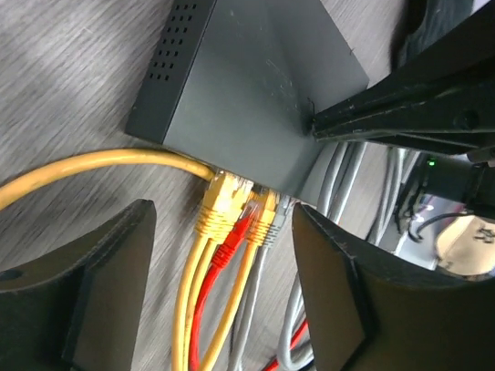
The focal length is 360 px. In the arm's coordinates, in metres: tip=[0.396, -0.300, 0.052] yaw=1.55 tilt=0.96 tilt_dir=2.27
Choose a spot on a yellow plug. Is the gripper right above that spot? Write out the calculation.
Yellow plug: at (267, 201)
Where the gripper would land: (169, 186)
Gap right in the image: about 0.054 m
Gap up in the image: about -0.020 m
Image right, in the arm's axes = (cos(yaw), sin(yaw)) = (cos(1.55), sin(1.55)) = (0.021, 1.000)
Image up, in the arm's axes = (-sin(yaw), cos(yaw)) = (-1.000, 0.021)
Move = gap right * image right + gap up * image up = 0.054 * (0.021, 1.000) + (-0.020) * (-1.000, 0.021) = (0.021, 0.054) m
Goal = tip + move = (0.396, -0.300) + (0.021, 0.054) = (0.417, -0.246) m
Length of the move = sqrt(0.021^2 + 0.054^2) = 0.058 m
Lined up (within 0.02 m)? 0.058 >= 0.02, so no
